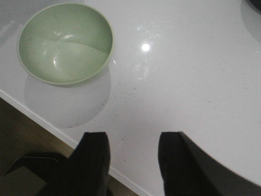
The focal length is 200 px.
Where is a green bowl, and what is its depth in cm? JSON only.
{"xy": [64, 42], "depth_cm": 33.5}
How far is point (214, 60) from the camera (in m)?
0.346
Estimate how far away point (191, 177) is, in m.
0.078
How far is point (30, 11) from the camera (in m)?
0.373
